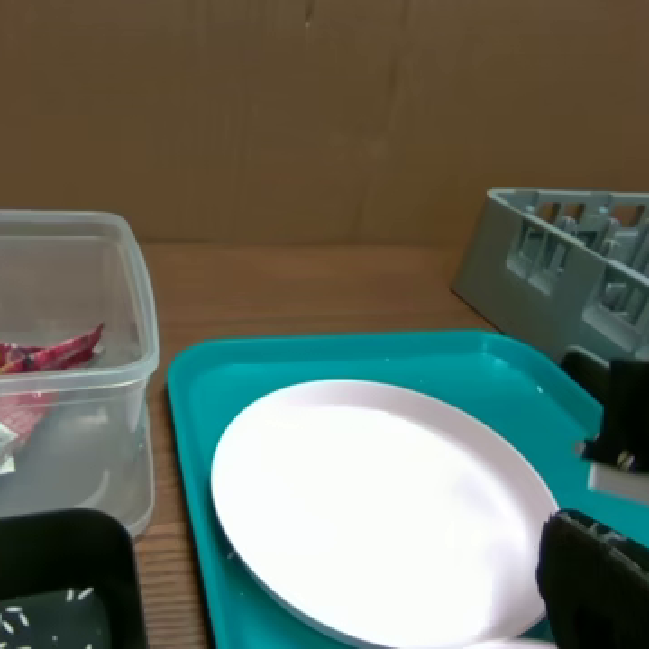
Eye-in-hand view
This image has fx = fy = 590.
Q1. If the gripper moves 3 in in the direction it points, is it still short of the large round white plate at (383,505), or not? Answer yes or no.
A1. yes

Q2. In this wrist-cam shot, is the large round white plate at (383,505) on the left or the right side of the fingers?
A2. In this image, the large round white plate at (383,505) sits on the gripper's right.

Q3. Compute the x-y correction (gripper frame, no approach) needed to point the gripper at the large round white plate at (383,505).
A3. To center the large round white plate at (383,505) on the tool axis, the gripper moves 2.6 in to the right and 6.2 in down.

